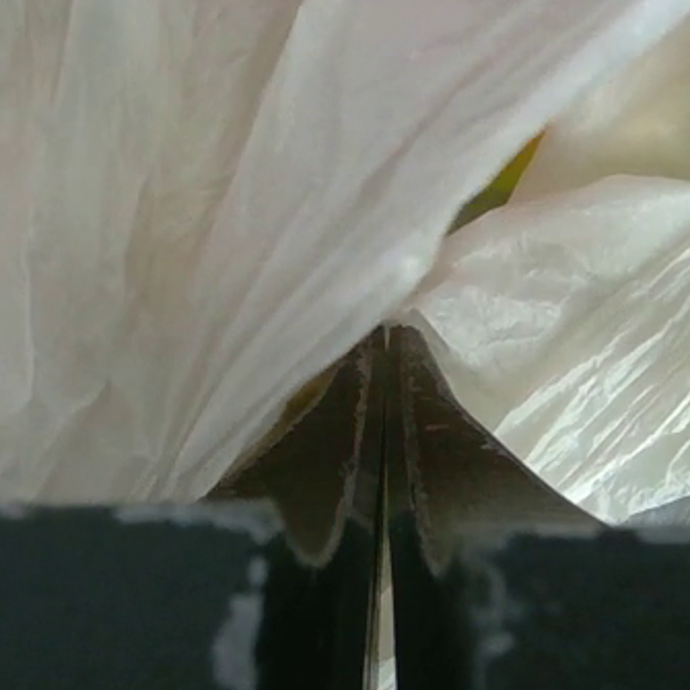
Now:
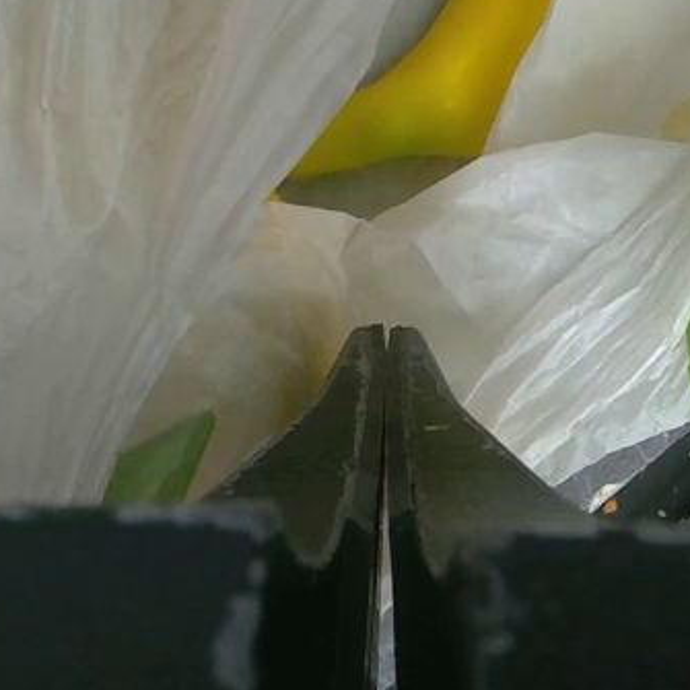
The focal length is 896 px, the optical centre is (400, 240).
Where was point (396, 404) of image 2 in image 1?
on the gripper
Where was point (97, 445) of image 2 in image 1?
hidden
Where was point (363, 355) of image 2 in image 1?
on the gripper
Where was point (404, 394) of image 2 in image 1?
on the gripper
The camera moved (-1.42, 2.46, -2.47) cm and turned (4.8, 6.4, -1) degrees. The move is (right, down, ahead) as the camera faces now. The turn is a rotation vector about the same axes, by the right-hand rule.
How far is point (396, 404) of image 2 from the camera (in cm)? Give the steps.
Match in image 1: it moves with the camera, so can't triangulate
Depth ≈ 11.0 cm
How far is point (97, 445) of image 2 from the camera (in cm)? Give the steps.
Match in image 1: hidden, so can't triangulate
Depth ≈ 10.7 cm
